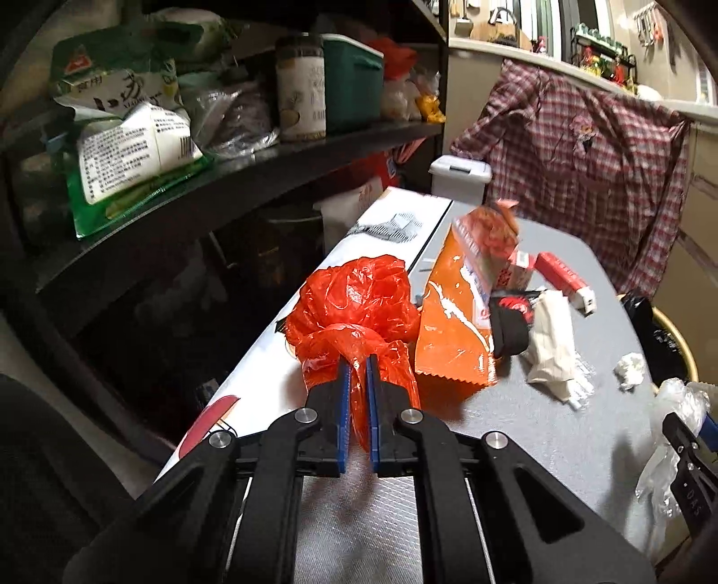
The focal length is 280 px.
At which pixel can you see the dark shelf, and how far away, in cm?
(269,179), 23 cm
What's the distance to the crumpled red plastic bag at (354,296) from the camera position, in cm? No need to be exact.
about 16 cm
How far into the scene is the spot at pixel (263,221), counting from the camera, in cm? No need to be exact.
about 44 cm
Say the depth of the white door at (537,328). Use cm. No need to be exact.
I can't answer that: there isn't a white door in the photo.
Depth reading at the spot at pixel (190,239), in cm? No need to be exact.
about 18 cm
